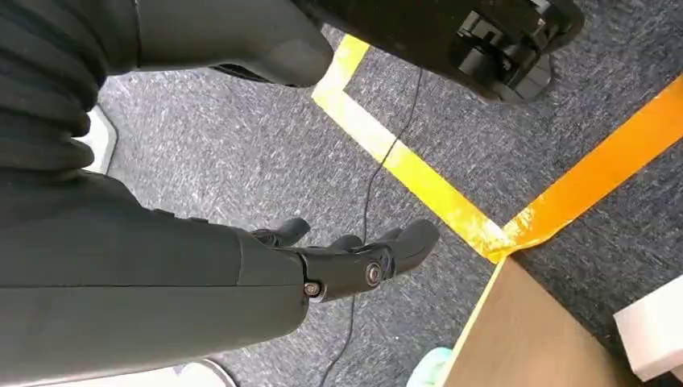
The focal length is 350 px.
Between the spot at (439, 334) and the spot at (505, 206), the one more in the foreground is the spot at (505, 206).
The distance separating the spot at (439, 334) and the spot at (341, 126) is roughly 0.52 meters.
Going straight from the spot at (206, 113) to the spot at (198, 137) covers 0.09 meters.
The spot at (206, 113) appears at a camera distance of 1.06 meters.
Straight-line distance, the spot at (443, 296) to the spot at (505, 206): 0.24 meters.
The camera's distance to the spot at (443, 296) comes out to 0.75 meters.
